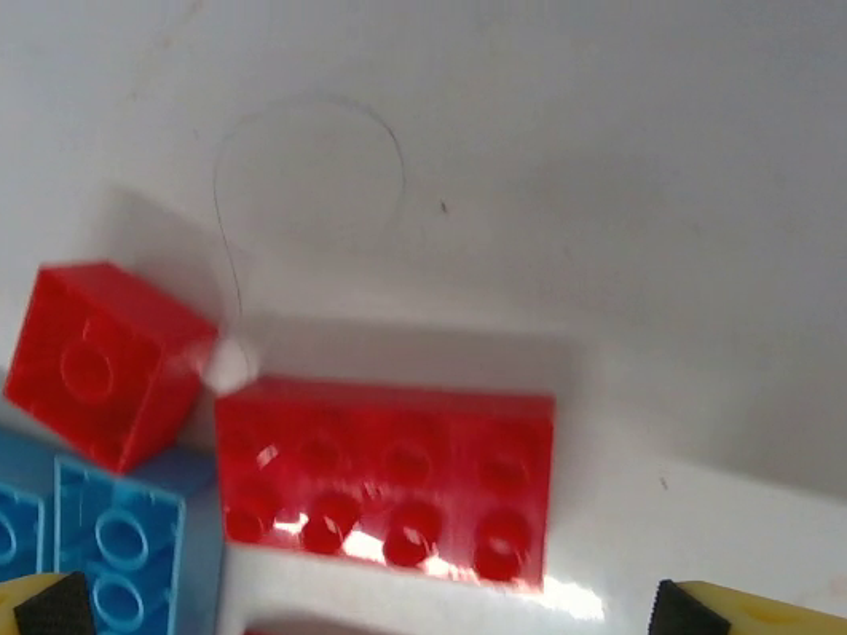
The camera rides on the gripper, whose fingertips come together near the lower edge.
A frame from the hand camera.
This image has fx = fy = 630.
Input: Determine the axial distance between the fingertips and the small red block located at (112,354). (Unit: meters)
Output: 0.040 m
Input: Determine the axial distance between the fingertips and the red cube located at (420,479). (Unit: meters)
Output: 0.023 m
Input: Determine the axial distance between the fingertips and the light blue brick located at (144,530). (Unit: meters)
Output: 0.032 m
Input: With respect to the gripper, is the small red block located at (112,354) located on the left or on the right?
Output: left
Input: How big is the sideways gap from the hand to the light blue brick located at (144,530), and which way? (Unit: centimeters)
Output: left: 4.7 cm
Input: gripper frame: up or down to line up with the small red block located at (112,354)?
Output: up
